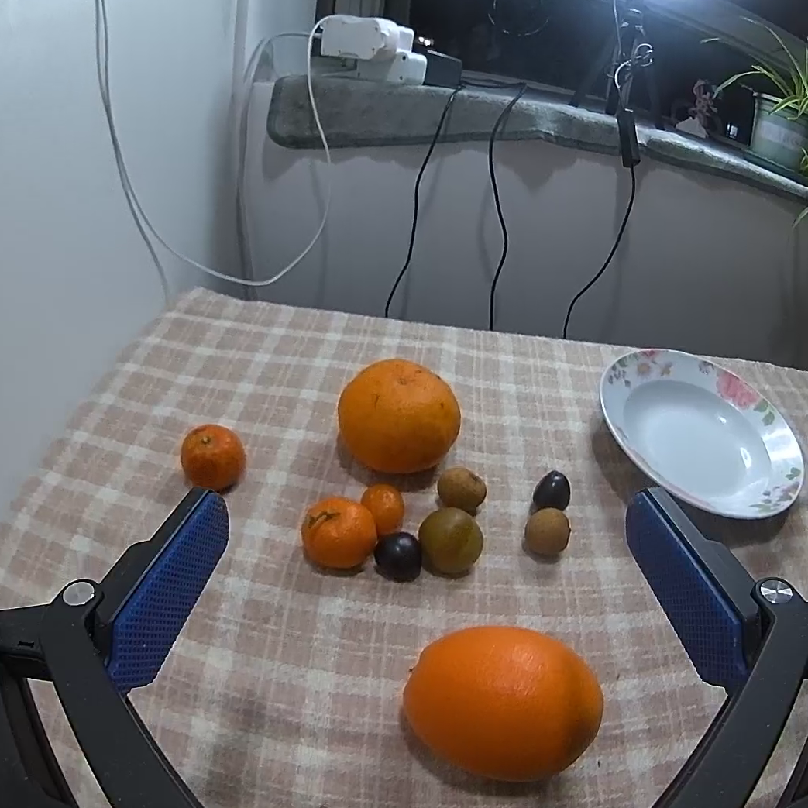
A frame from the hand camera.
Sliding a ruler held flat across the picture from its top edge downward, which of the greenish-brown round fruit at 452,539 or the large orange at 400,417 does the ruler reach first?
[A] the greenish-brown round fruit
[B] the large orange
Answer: B
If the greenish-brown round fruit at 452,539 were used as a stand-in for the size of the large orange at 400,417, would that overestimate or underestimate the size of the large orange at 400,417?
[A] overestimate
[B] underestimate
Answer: B
